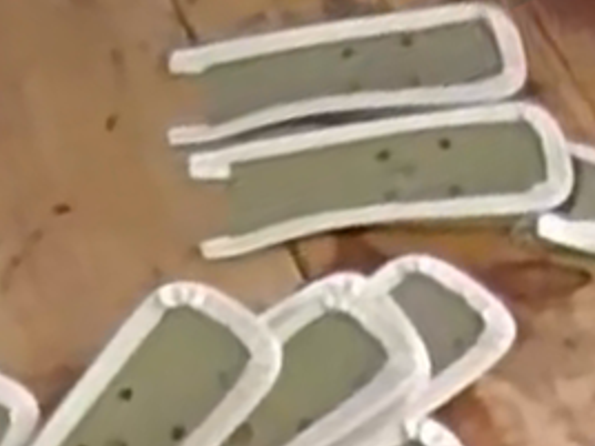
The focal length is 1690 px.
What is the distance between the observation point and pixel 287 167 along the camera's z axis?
55.9cm

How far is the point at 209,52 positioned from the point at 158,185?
65 mm

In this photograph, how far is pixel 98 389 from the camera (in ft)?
1.50

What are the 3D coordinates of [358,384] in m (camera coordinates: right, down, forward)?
(0.016, 0.044, 0.457)

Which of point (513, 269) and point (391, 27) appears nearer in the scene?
point (513, 269)

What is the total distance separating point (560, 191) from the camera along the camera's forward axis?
1.790 feet

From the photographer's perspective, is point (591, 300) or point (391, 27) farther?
point (391, 27)

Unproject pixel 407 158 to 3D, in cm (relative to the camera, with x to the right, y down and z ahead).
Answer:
(3.6, -2.1, 55.4)

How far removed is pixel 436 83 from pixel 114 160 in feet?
0.37

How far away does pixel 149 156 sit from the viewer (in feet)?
1.86

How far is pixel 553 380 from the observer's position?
0.51m

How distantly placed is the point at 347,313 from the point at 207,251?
78mm

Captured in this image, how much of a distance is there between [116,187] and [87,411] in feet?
0.39

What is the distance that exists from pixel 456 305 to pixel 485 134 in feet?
0.25

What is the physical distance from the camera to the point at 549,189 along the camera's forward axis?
0.54 meters

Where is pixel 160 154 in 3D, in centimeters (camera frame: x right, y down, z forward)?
(-4.6, -2.3, 56.9)

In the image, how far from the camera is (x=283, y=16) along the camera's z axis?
613 millimetres

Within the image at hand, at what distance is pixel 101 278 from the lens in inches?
20.71

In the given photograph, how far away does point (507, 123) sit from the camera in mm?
564

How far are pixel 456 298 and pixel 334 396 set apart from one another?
6.9 cm
